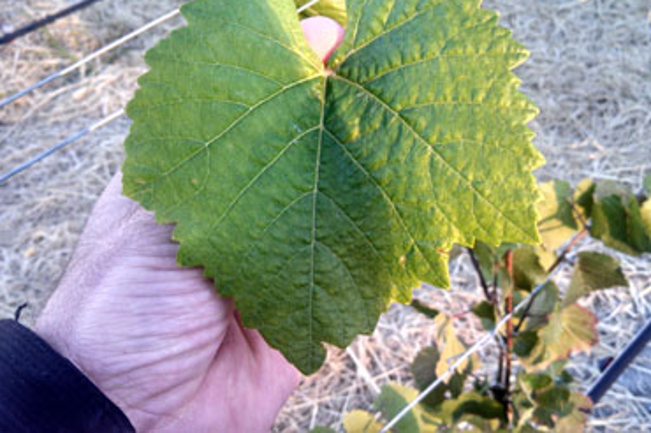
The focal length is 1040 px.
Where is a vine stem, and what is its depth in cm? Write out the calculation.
Pixel: (509, 335)
Endpoints: (509, 426), (511, 250)
Span in the image = √((511 − 509)² + (426 − 250)²) = 176 px
Actual span ≈ 35.8 cm
Depth = focal length × actual span ÷ span in the image = 1040 × 35.8 ÷ 176 = 211.5 cm
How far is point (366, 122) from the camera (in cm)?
147.9
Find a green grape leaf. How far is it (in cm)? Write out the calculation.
Pixel: (563, 337)
Endpoints: (525, 366), (592, 314)
Span in the image = √((592 − 525)² + (366 − 314)²) = 85 px
Actual span ≈ 17.0 cm
Depth = focal length × actual span ÷ span in the image = 1040 × 17.0 ÷ 85 = 208.0 cm
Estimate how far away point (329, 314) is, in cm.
146.6
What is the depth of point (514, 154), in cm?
141.9
